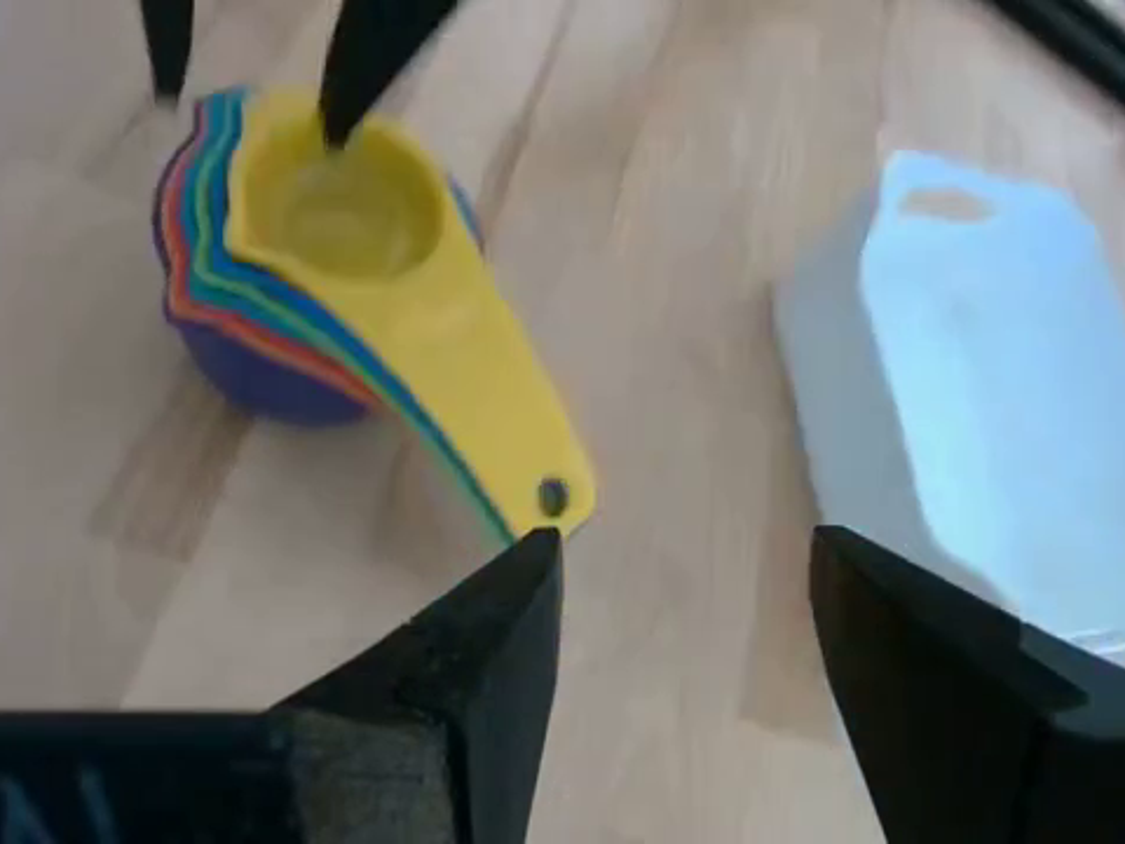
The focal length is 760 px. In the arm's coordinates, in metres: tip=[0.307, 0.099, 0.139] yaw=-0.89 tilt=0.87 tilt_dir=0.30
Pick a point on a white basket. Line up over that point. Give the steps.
White basket: pixel (1030, 399)
Going straight down, the gripper lands at: (452, 666)
Offset right in the image ≈ 0.260 m
Offset up in the image ≈ 0.133 m
Image right, in the arm's axes = (cos(yaw), sin(yaw)) = (cos(-0.89), sin(-0.89)) = (0.629, -0.777)
Image up, in the arm's axes = (-sin(yaw), cos(yaw)) = (0.777, 0.629)
Move = offset right × image right + offset up × image up = 0.260 × (0.629, -0.777) + 0.133 × (0.777, 0.629) = (0.267, -0.118) m
New position = tip + move = (0.307, 0.099) + (0.267, -0.118) = (0.574, -0.019) m
Distance to move = √(0.267² + (-0.118)²) = 0.292 m
Lined up before moving (within 0.02 m)? 0.292 ≥ 0.02, so no
